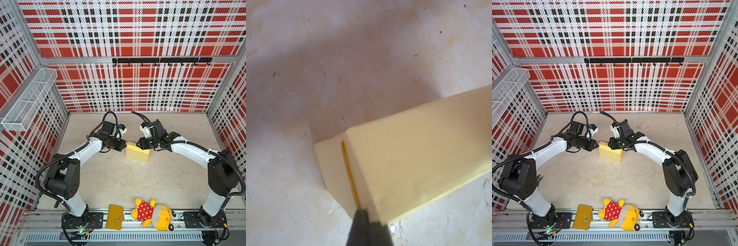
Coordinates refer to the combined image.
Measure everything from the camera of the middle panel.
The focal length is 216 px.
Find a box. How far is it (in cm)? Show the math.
Location: (423, 149)
Opposite edges: (424, 104), (453, 190)
Apparent size = sqrt((453 - 424)^2 + (190 - 104)^2) = 91 px
Actual size ≈ 4.1 cm
Distance = focal length * actual size / apparent size = 216 * 4.1 / 91 = 9.7 cm
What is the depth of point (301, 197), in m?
0.18
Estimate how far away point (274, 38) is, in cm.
19.2
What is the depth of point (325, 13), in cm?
21.3
